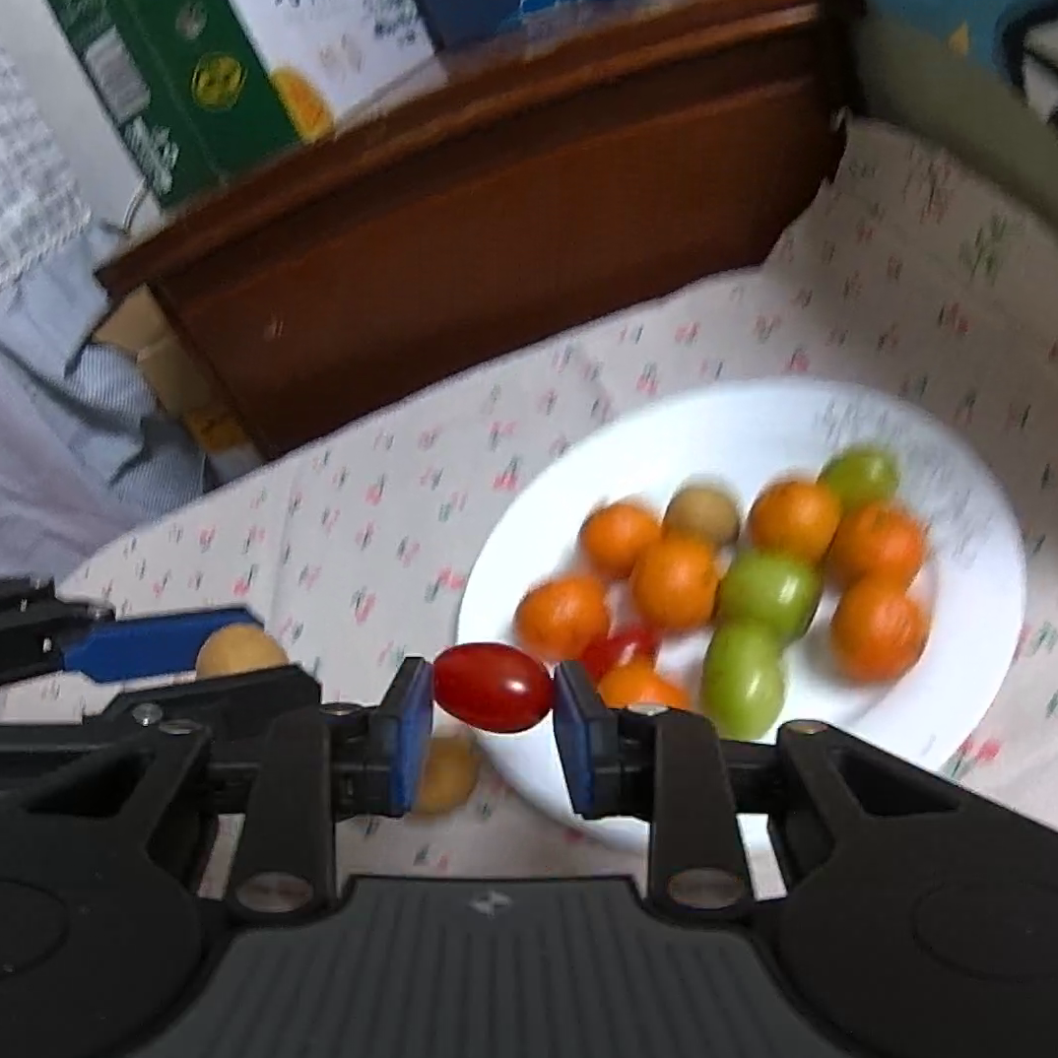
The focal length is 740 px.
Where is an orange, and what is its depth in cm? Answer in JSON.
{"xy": [879, 626], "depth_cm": 18.9}
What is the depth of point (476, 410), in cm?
40.6
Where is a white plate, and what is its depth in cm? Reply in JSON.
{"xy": [742, 434], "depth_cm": 30.0}
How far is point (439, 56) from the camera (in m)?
0.53
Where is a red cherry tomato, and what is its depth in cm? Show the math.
Location: (485, 684)
Opposite edges: (492, 642), (492, 731)
Apparent size = 731 − 642 = 89 px
Real size ≈ 1.8 cm
Distance = focal length × real size ÷ apparent size = 740 × 1.8 ÷ 89 = 15.0 cm
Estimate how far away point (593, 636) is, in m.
0.24
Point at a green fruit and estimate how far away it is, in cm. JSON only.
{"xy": [774, 590], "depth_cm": 21.5}
